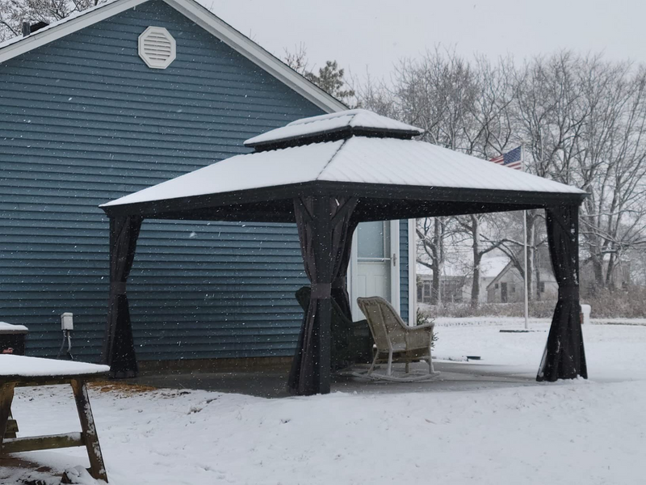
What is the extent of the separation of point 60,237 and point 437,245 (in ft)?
94.4

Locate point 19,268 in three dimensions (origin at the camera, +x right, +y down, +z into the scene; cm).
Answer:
(-412, 36, 1286)

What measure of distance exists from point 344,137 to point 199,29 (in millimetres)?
4466

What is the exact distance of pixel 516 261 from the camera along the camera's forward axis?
41.6 m

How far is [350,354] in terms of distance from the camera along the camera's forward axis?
1119 centimetres

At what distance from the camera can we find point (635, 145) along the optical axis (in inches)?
1592

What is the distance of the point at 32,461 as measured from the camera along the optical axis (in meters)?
6.18

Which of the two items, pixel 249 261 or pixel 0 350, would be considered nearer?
pixel 0 350

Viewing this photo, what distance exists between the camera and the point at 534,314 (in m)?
36.6

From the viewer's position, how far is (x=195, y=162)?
1416cm

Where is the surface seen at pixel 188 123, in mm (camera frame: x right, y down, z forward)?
(-2012, -1782, 14164)

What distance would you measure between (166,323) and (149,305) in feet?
1.20

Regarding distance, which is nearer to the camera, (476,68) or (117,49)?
(117,49)

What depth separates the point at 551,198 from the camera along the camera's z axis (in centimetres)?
1066

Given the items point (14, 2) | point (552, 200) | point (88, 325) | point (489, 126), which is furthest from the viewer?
point (489, 126)

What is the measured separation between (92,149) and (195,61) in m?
2.13

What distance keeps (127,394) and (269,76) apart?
624cm

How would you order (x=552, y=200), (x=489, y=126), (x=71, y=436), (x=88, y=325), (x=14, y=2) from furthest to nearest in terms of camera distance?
(x=489, y=126) > (x=14, y=2) > (x=88, y=325) > (x=552, y=200) > (x=71, y=436)

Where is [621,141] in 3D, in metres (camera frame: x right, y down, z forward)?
(12.70, -4.28, 40.28)

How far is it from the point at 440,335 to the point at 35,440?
21013 mm

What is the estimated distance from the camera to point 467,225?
40.4 metres

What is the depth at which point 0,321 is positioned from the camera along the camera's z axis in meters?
12.7

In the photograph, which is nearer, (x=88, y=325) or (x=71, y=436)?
(x=71, y=436)
